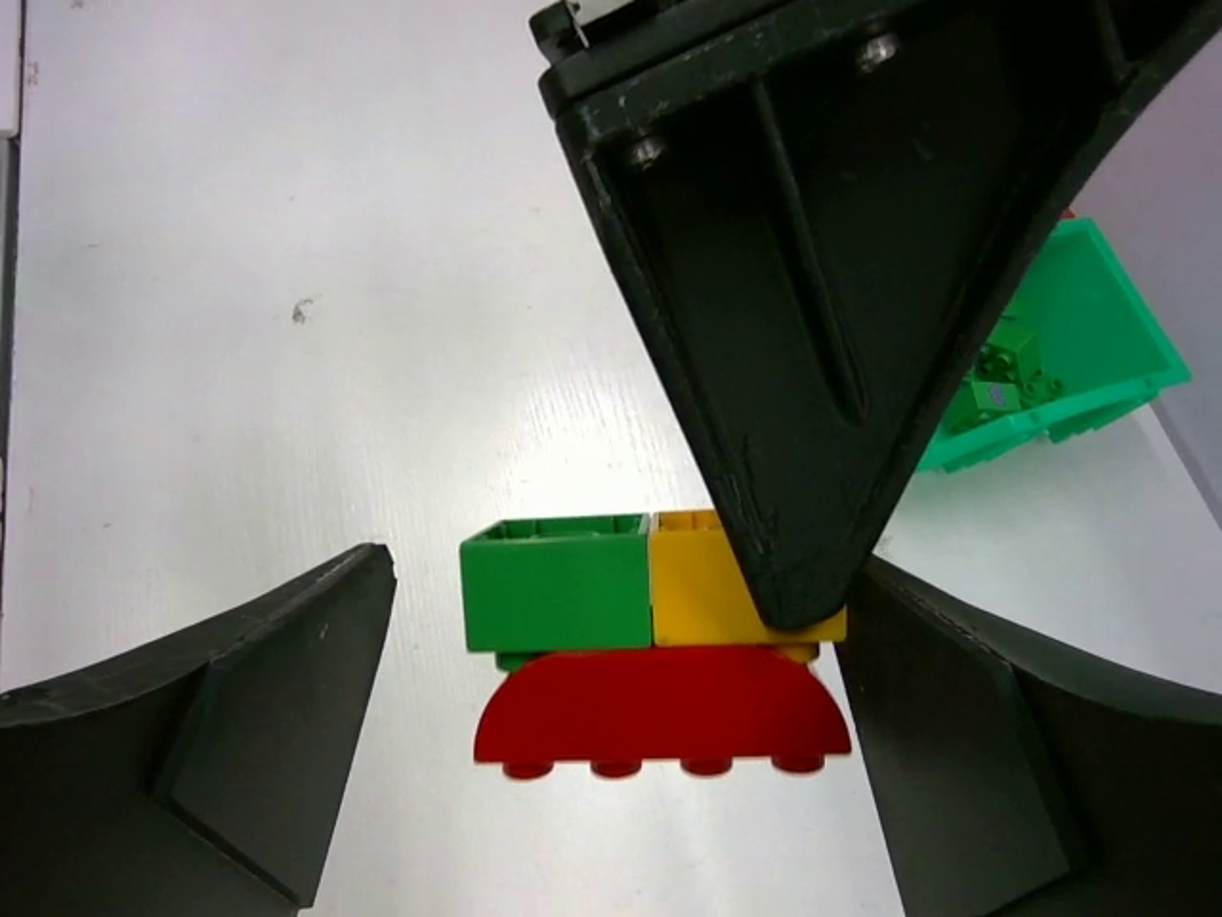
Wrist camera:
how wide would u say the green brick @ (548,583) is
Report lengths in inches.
About 1.2 inches across.
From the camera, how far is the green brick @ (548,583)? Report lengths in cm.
Its depth is about 12.7 centimeters.
